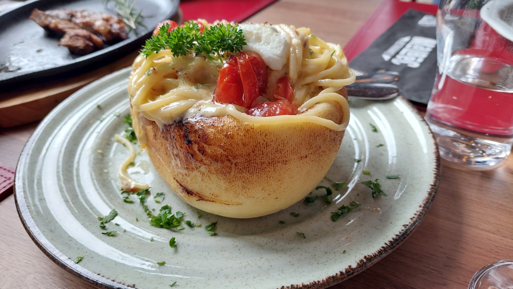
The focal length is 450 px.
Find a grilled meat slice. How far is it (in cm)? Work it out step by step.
Pixel: (81, 28)
Endpoints: (30, 18), (126, 35)
Apparent size = √((126 − 30)² + (35 − 18)²) = 97 px
True size ≈ 11.2 cm
Distance from the camera = focal length × true size ÷ apparent size = 450 × 11.2 ÷ 97 = 52.0 cm
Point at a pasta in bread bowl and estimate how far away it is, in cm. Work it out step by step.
Pixel: (240, 113)
Endpoints: (131, 107), (348, 119)
Apparent size = √((348 − 131)² + (119 − 107)²) = 217 px
True size ≈ 12.8 cm
Distance from the camera = focal length × true size ÷ apparent size = 450 × 12.8 ÷ 217 = 26.5 cm
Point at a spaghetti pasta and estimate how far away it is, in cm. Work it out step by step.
Pixel: (199, 78)
Endpoints: (129, 93), (353, 73)
Apparent size = √((353 − 129)² + (93 − 73)²) = 225 px
True size ≈ 13.7 cm
Distance from the camera = focal length × true size ÷ apparent size = 450 × 13.7 ÷ 225 = 27.4 cm
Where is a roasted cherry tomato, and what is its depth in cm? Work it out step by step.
Pixel: (241, 79)
Endpoints: (223, 102), (259, 56)
Apparent size = √((259 − 223)² + (102 − 56)²) = 58 px
True size ≈ 3.4 cm
Distance from the camera = focal length × true size ÷ apparent size = 450 × 3.4 ÷ 58 = 26.4 cm
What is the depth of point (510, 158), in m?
0.338
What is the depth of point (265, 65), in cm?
27.0
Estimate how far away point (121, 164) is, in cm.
32.6
